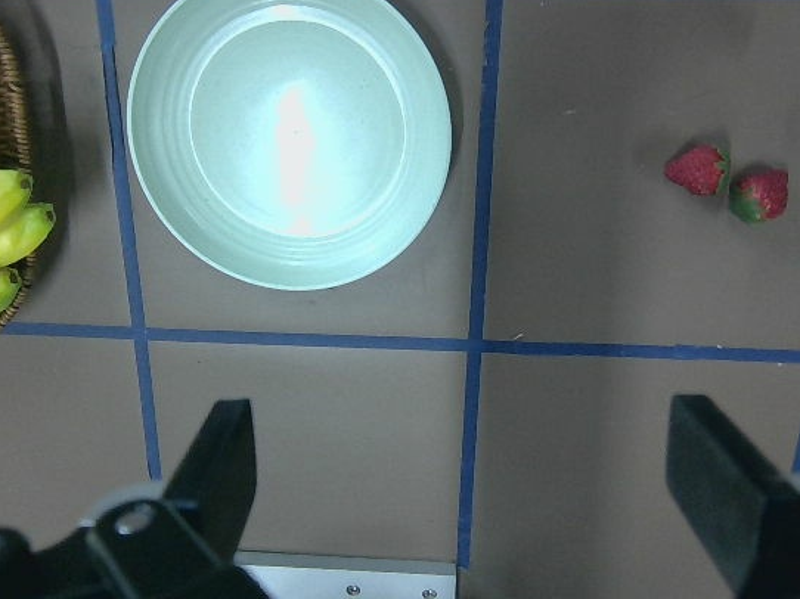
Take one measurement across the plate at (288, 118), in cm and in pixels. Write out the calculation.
Physical size ≈ 19.5 cm
Edges: (127, 126), (449, 126)
Size in pixels = 449 − 127 = 322 px
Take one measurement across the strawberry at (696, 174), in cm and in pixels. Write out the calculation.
Physical size ≈ 2.9 cm
Edges: (696, 146), (696, 194)
Size in pixels = 194 − 146 = 48 px
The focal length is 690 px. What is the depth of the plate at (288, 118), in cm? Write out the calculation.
Depth = focal length × physical size ÷ size in pixels = 690 × 19.5 ÷ 322 = 41.8 cm
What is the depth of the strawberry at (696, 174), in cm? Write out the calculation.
Depth = focal length × physical size ÷ size in pixels = 690 × 2.9 ÷ 48 = 41.7 cm
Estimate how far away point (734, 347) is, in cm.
47.2
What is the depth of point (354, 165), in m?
0.438
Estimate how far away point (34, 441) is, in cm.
52.5
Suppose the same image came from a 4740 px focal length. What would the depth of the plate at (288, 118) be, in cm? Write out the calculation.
Depth = focal length × physical size ÷ size in pixels = 4740 × 19.5 ÷ 322 = 287.0 cm
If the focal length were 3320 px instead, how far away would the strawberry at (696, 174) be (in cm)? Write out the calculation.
Depth = focal length × physical size ÷ size in pixels = 3320 × 2.9 ÷ 48 = 200.6 cm
